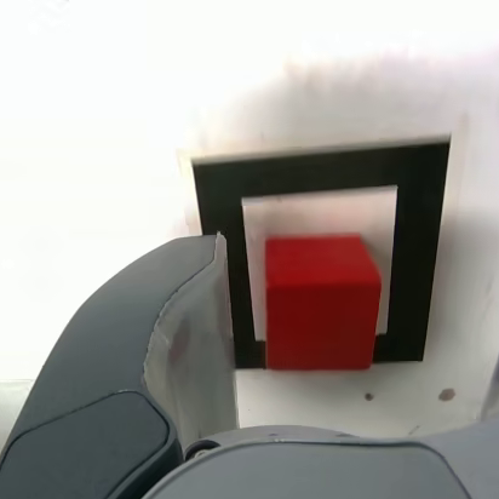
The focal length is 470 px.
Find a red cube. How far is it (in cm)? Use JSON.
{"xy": [322, 277], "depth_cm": 17.0}
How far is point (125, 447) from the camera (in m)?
0.07
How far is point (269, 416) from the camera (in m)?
0.25
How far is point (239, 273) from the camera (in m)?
0.21
